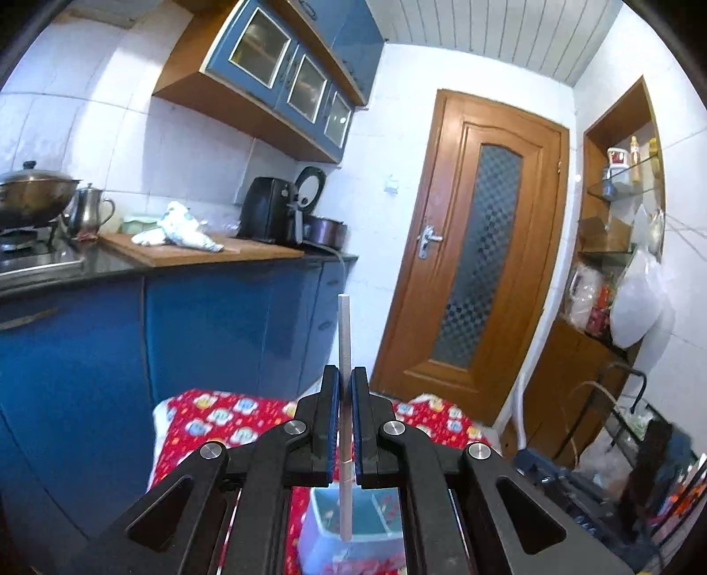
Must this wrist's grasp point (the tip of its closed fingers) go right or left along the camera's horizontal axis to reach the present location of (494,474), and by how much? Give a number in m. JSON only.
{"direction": "right", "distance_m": 0.039}

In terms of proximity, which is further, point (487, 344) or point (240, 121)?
point (487, 344)

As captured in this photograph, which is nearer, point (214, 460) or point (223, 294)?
point (214, 460)

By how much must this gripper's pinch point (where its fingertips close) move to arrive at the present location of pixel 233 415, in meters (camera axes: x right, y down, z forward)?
(-0.188, 0.152, 0.267)

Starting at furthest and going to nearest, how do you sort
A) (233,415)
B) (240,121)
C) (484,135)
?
(484,135) > (240,121) > (233,415)

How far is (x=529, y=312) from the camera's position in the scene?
128.3 cm

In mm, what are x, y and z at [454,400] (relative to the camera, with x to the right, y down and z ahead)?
(646, 587, 1490)

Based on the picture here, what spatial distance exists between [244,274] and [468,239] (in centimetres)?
114.4

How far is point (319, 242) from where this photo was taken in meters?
1.366

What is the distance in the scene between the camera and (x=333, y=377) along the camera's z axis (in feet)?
0.361

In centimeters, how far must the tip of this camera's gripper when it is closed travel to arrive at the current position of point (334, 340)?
158.1

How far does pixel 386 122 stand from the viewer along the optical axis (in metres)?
1.368

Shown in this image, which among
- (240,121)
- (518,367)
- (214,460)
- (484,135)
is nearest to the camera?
(214,460)

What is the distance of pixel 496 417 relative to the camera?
142.1cm

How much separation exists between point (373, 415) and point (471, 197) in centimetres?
149.0

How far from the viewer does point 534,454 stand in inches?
6.23

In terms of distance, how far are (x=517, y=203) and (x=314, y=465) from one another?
1.587m

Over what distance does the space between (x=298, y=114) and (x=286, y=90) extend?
139mm

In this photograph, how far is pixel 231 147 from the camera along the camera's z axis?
1046 millimetres

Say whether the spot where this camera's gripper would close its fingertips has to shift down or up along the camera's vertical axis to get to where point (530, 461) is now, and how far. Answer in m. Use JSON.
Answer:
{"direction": "down", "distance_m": 0.093}

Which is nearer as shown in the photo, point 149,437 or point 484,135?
point 149,437

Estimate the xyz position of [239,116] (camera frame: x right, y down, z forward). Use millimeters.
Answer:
(-442, -760, 861)

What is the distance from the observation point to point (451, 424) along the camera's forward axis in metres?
0.500

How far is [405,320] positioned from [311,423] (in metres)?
1.460

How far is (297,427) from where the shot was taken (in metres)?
0.078

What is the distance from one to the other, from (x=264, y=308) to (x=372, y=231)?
882 mm

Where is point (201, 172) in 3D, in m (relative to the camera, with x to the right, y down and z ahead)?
(-0.624, -0.558, 0.951)
